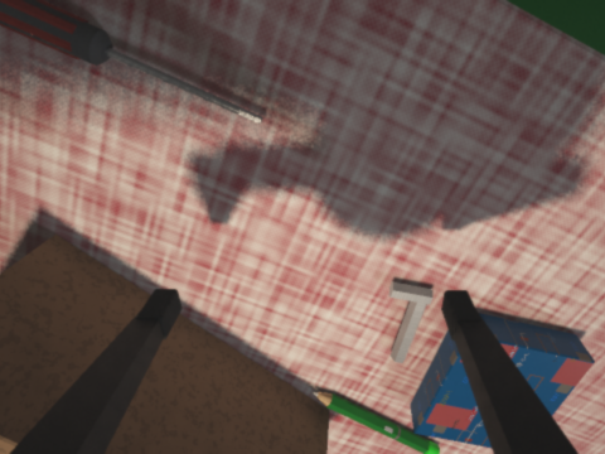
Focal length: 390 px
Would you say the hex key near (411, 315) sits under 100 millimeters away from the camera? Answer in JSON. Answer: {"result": false}
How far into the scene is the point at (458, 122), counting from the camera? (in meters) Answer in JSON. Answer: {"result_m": 0.170}
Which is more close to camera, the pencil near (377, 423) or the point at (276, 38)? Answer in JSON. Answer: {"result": "point at (276, 38)"}
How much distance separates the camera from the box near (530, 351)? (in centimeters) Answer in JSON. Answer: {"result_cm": 20.0}
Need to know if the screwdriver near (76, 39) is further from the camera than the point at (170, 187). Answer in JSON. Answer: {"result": false}
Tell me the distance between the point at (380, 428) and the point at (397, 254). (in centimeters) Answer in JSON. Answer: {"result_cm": 13.4}
